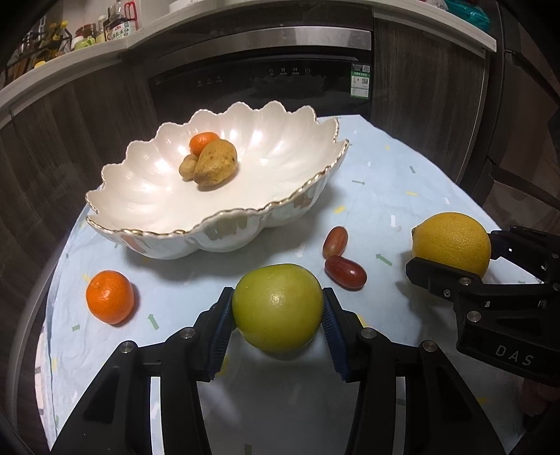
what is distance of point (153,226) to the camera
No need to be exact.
The camera sees point (153,226) at a depth of 20 cm.
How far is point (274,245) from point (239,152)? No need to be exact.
In the real scene, point (274,245) and point (239,152) are separated by 18 cm, point to point.
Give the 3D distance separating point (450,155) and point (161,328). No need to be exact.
Taking depth into account, point (450,155) and point (161,328) are 70 cm apart.
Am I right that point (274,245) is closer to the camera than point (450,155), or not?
Yes.
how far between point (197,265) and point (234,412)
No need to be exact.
The 3D distance between point (197,265) and point (234,412) comes to 12 cm.
